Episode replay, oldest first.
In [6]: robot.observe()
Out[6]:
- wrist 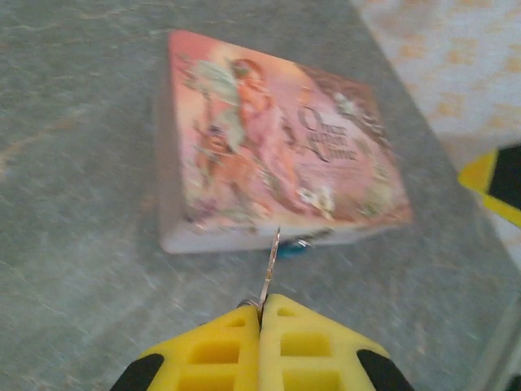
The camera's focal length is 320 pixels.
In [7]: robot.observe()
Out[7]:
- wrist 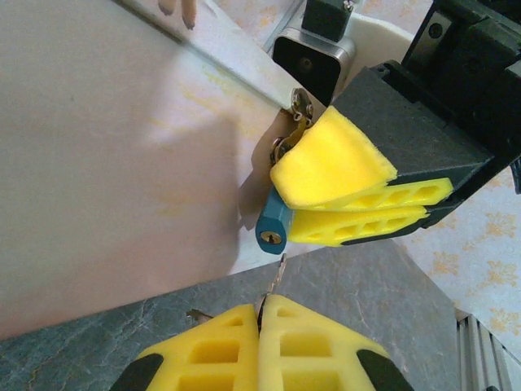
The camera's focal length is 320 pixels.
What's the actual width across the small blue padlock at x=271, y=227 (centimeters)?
Approximately 1.1 cm

